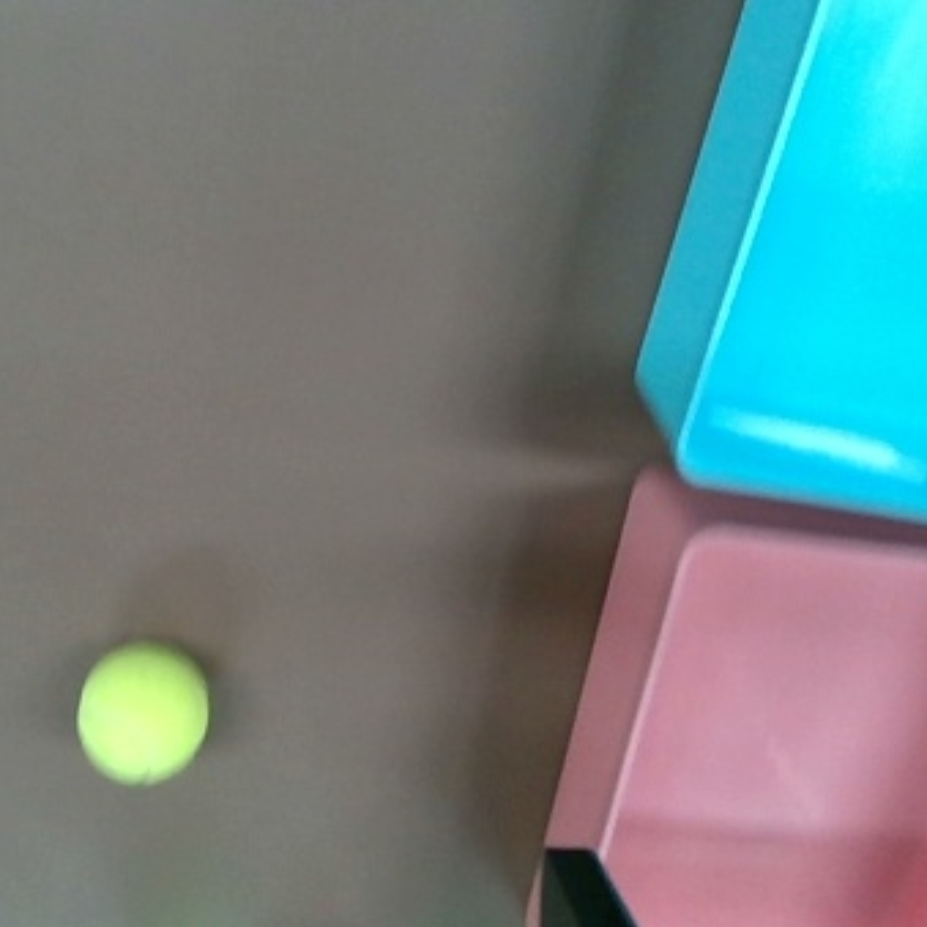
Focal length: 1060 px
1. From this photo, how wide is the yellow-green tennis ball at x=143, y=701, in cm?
6.4 cm
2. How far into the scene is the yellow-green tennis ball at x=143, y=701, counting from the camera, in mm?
533 mm
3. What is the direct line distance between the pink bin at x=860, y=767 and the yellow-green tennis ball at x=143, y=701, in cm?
40.5 cm
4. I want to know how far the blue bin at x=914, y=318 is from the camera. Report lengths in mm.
504 mm
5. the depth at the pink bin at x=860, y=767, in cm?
59.8 cm
